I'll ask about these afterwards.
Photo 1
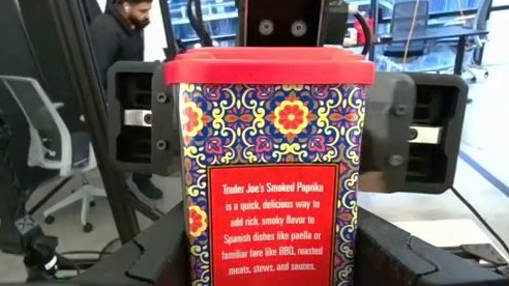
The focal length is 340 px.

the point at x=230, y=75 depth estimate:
7.1 cm.
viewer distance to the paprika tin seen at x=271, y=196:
7.7 cm.
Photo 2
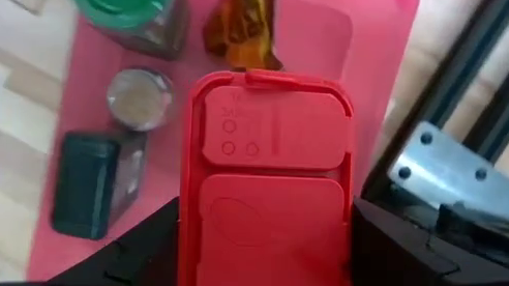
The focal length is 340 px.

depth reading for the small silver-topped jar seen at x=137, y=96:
19.6 cm.
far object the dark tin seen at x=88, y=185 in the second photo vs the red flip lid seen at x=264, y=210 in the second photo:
The dark tin.
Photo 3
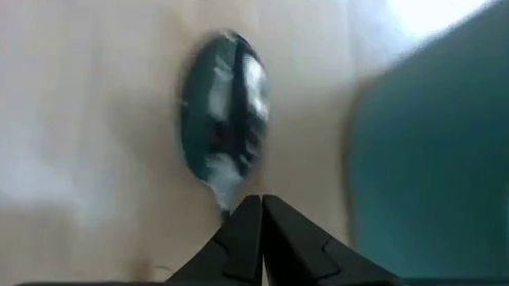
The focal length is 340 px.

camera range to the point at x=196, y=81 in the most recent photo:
10.9 cm.
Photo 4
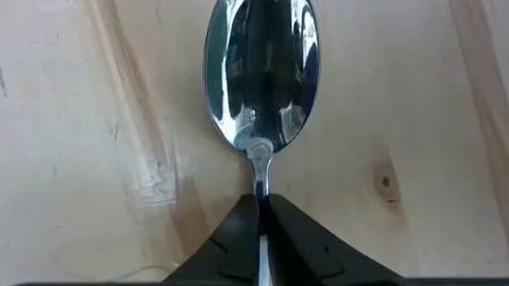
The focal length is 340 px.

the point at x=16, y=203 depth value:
9.5 cm.
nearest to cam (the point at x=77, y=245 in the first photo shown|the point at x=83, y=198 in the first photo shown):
The point at x=77, y=245 in the first photo shown.
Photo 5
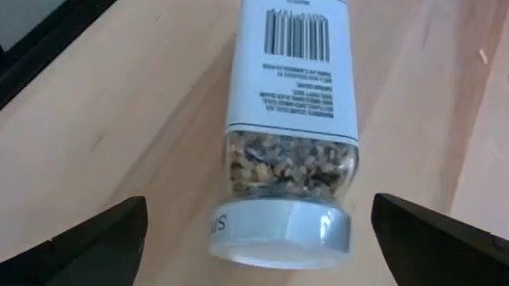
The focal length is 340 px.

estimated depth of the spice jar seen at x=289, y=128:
9.9 cm.
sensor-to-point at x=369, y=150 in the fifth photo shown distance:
15.0 cm.
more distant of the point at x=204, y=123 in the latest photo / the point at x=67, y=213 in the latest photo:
The point at x=204, y=123 in the latest photo.
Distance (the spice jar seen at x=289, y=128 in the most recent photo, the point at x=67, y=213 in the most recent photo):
9.0 cm.
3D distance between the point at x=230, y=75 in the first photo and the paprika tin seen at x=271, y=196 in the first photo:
2.8 cm.
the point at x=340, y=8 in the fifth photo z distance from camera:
12.7 cm.
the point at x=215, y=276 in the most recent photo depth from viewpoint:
12.0 cm.
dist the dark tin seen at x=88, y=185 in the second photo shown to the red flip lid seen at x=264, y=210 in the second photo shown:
12.7 cm.
